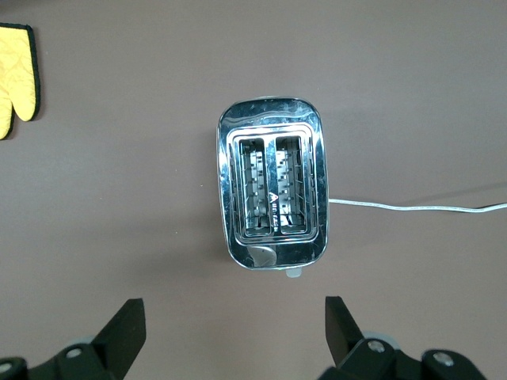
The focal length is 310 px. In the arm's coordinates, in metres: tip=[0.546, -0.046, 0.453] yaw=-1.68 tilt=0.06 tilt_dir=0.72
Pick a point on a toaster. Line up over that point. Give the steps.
Toaster: pixel (273, 194)
Spot straight below the gripper: (255, 217)
Offset right in the image ≈ 0.026 m
Offset up in the image ≈ 0.034 m
Image right, in the arm's axes = (cos(yaw), sin(yaw)) = (cos(-1.68), sin(-1.68)) = (-0.109, -0.994)
Image up, in the arm's axes = (-sin(yaw), cos(yaw)) = (0.994, -0.109)
Move = offset right * image right + offset up * image up = 0.026 * (-0.109, -0.994) + 0.034 * (0.994, -0.109) = (0.031, -0.030) m
Goal = tip + move = (0.546, -0.046) + (0.031, -0.030) = (0.577, -0.076) m
Length of the move = sqrt(0.031^2 + (-0.030)^2) = 0.043 m
Lined up before the move (within 0.02 m)? 0.043 >= 0.02, so no
